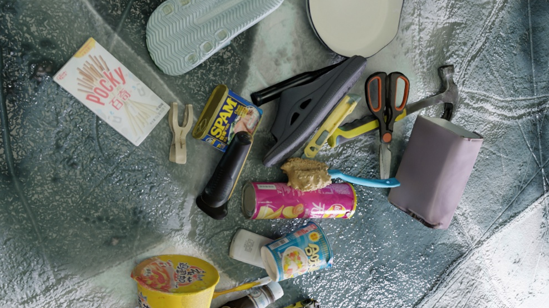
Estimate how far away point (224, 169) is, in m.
0.835
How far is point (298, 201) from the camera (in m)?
0.924
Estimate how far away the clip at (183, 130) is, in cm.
84.5
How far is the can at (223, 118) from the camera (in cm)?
87.2
